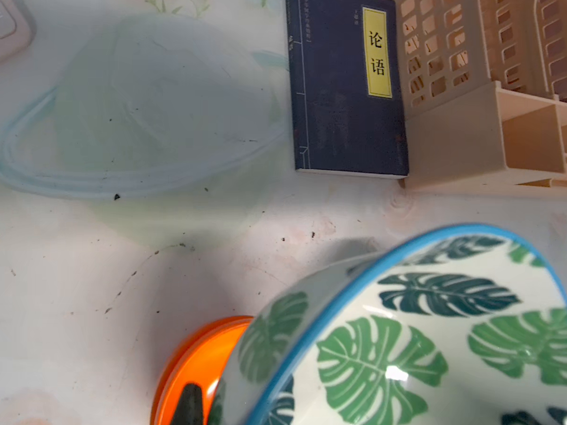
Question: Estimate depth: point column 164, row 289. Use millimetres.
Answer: 231

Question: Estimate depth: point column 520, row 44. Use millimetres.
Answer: 410

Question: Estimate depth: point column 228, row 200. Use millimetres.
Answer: 268

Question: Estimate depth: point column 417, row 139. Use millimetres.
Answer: 358

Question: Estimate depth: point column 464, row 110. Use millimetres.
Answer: 318

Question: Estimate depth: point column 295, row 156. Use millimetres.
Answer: 306

